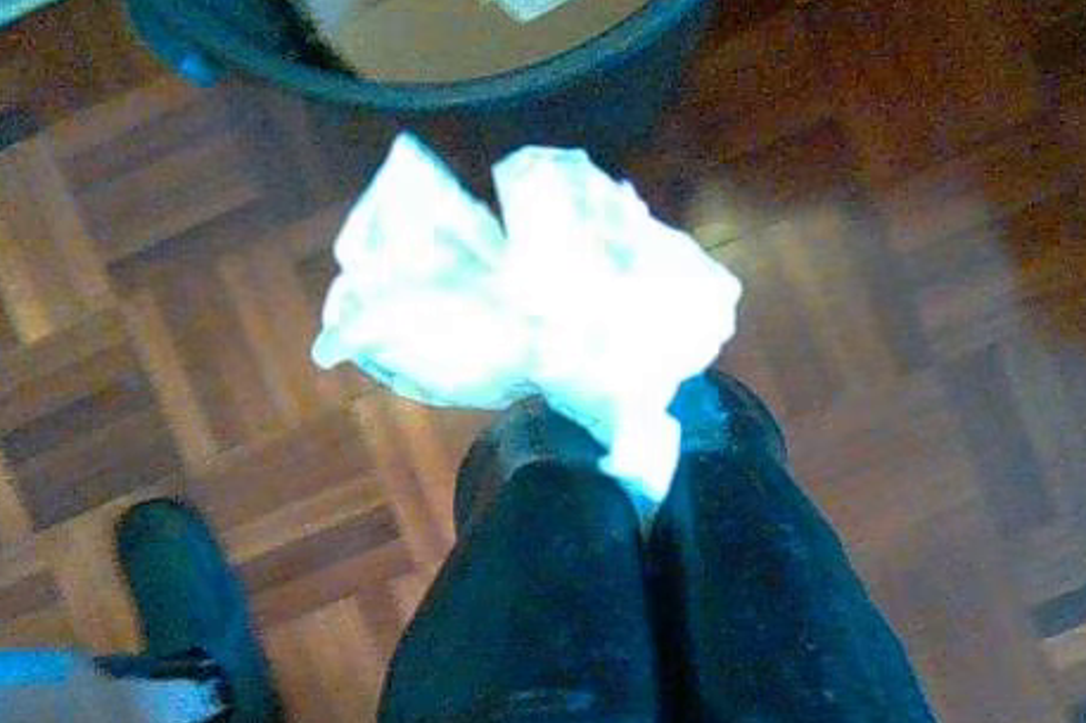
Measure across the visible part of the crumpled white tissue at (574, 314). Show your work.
Physical size ≈ 3.3 cm
Edge pixels: (350, 213), (702, 372)
Size in pixels = sqrt((702 - 350)^2 + (372 - 213)^2) = 386 px
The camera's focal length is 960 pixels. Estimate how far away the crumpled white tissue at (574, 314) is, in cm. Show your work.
Depth = focal length * physical size / size in pixels = 960 * 3.3 / 386 = 8.2 cm
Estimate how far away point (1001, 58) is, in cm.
61.7
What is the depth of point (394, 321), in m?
0.08
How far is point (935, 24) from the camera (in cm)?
61.7
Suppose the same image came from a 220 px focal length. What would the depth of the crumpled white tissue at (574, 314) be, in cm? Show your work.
Depth = focal length * physical size / size in pixels = 220 * 3.3 / 386 = 1.9 cm
